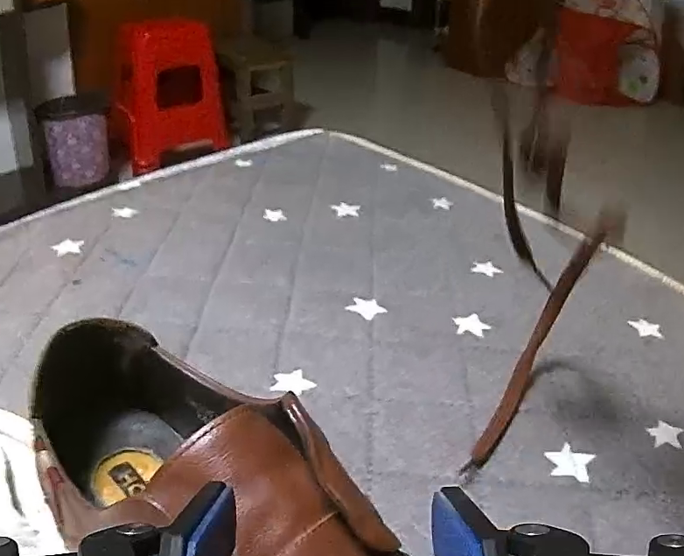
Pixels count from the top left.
<question>What's the camera's distance to the brown leather shoe at (303, 540) in mm? Roughly is fine. Don't use digits.</question>
<answer>one hundred eighty-six millimetres</answer>
<question>Which sits closer to the camera, the shoelace at (520, 376) or the purple bin at (71, 137), in this frame?</question>
<answer>the shoelace</answer>
<question>How far is the grey star-patterned mattress at (338, 260) from me, looking through this camera in mm? Roughly is fine. Don't use digits.</question>
<answer>four hundred eighty-one millimetres</answer>
<question>From the camera's point of view, which is nearer: the spot at pixel (210, 213) or the red stool at (171, 85)?</question>
<answer>the spot at pixel (210, 213)</answer>
<question>Tell me by how much the spot at pixel (438, 407) is farther from the camera than the spot at pixel (379, 505). In mm, please. Roughly is fine. Don't use digits.</question>
<answer>sixty millimetres</answer>
